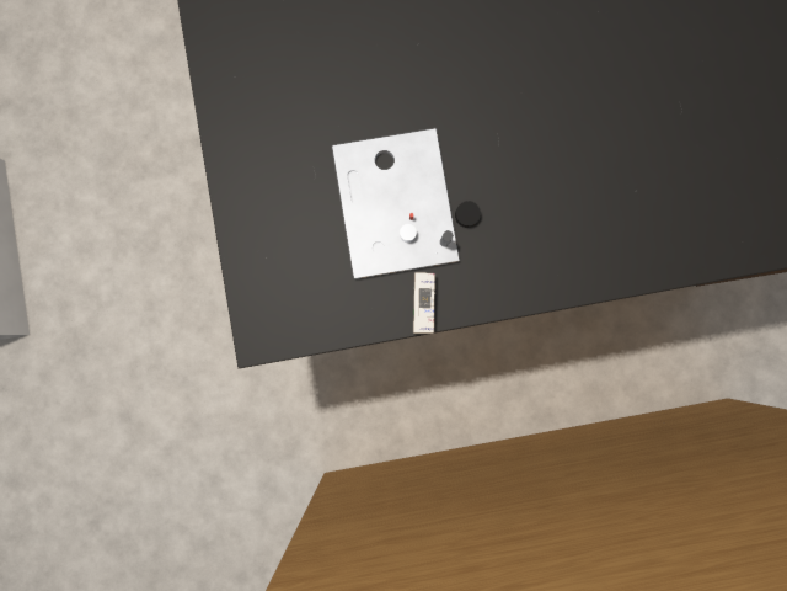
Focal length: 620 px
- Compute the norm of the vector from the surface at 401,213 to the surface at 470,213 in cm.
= 10
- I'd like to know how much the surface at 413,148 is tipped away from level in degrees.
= 0
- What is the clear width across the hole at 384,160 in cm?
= 3
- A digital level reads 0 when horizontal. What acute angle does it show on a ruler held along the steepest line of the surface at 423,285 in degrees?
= 0
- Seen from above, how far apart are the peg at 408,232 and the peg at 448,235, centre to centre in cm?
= 5
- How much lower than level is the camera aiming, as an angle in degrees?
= 86
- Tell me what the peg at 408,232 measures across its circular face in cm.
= 2
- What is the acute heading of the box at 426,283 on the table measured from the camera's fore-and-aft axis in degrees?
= 0
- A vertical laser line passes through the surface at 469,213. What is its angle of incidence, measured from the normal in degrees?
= 0
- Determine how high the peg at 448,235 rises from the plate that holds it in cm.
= 6
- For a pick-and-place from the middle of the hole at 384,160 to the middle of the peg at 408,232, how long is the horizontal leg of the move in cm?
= 12
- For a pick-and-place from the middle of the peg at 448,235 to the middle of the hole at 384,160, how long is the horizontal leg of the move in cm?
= 15
